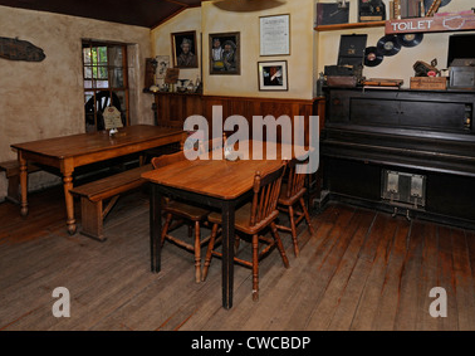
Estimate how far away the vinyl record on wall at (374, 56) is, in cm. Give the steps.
Edge pixels: (373, 46), (373, 67)
Physical size: about 26.3 cm
Apparent size = 67 - 46 = 21 px
Focal length: about 370 px
Depth = focal length * physical size / apparent size = 370 * 26.3 / 21 = 463.4 cm
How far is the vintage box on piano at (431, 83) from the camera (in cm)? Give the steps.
Edge pixels: (409, 83), (447, 83)
Physical size: about 39.8 cm
Apparent size = 447 - 409 = 38 px
Depth = focal length * physical size / apparent size = 370 * 39.8 / 38 = 387.5 cm
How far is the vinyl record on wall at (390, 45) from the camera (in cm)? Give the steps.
Edge pixels: (376, 45), (401, 46)
Physical size: about 30.7 cm
Apparent size = sqrt((401 - 376)^2 + (46 - 45)^2) = 25 px
Depth = focal length * physical size / apparent size = 370 * 30.7 / 25 = 454.4 cm
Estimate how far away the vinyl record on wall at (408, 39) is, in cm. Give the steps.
Edge pixels: (396, 37), (423, 36)
Physical size: about 31.6 cm
Apparent size = sqrt((423 - 396)^2 + (37 - 36)^2) = 27 px
Depth = focal length * physical size / apparent size = 370 * 31.6 / 27 = 433.0 cm
